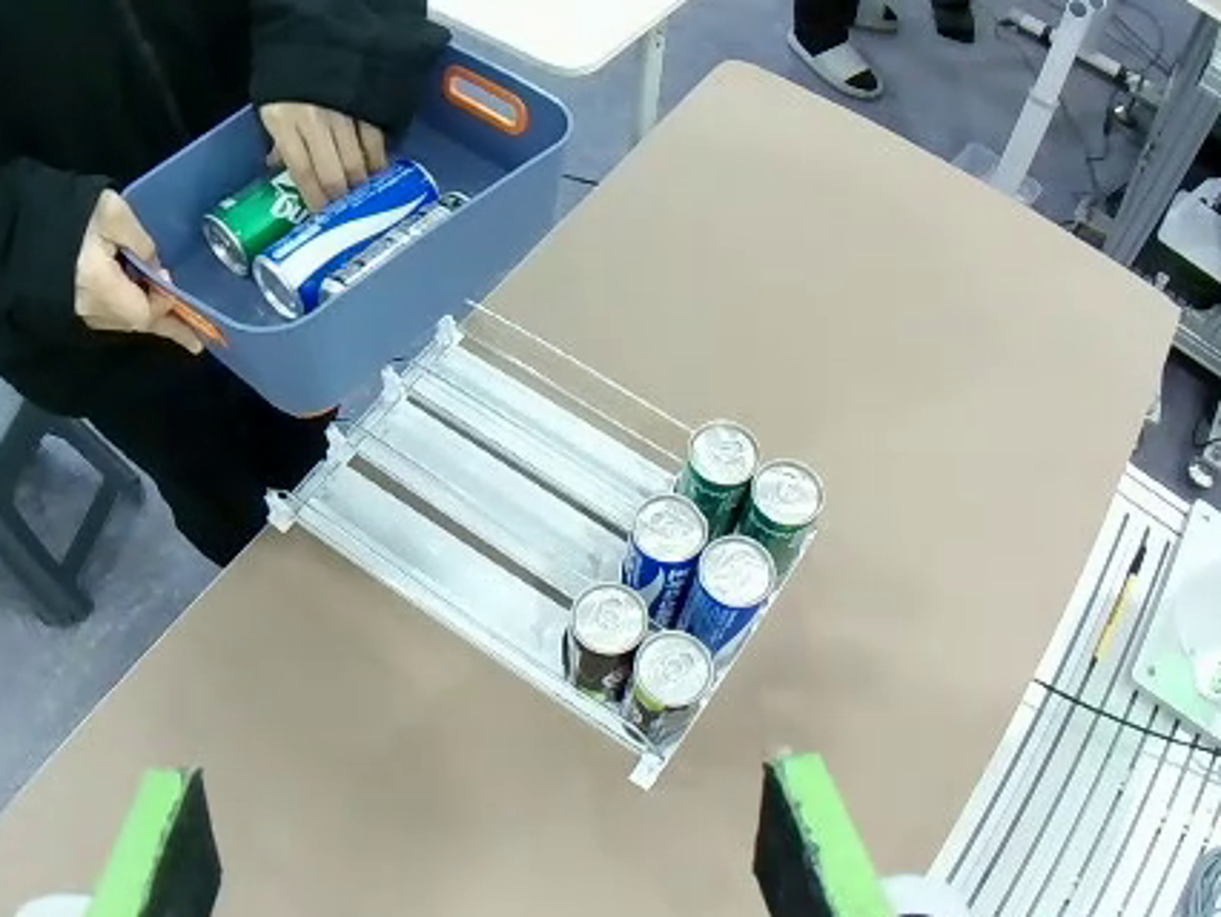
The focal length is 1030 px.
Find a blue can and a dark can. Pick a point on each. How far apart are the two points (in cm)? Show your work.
Blue can: pixel (290, 273), depth ≈ 70.3 cm
Dark can: pixel (609, 623), depth ≈ 67.1 cm
Offset in the image plane ≈ 32.2 cm
Depth offset = 70.3 - 67.1 = 3.2 cm
Total distance = √(offset in the image plane² + depth offset²) = √(32.2² + 3.2²) = 32.4 cm
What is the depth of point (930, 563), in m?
0.814
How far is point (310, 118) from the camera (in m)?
0.711
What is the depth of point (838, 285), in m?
0.957
